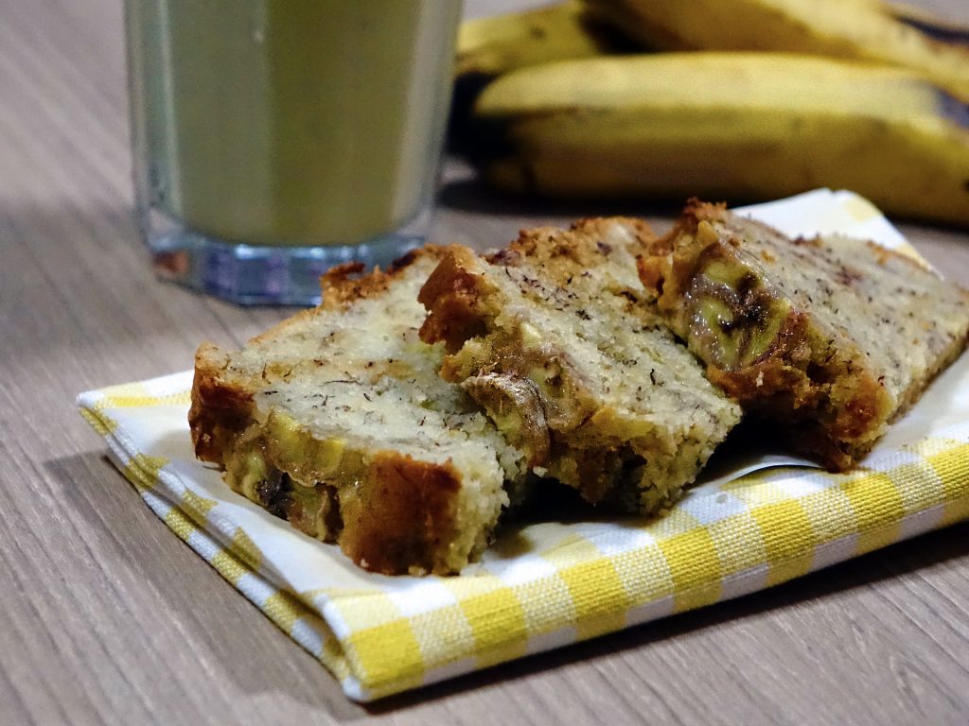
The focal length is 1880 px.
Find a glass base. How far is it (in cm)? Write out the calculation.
Position in the image: (264, 266)
Endpoints: (155, 267), (422, 242)
Size in the image = √((422 - 155)² + (267 - 242)²) = 268 px
Real size ≈ 5.9 cm
Depth = focal length × real size / size in the image = 1880 × 5.9 / 268 = 41.4 cm
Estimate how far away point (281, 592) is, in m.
0.30
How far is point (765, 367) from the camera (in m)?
0.32
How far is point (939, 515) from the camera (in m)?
0.33
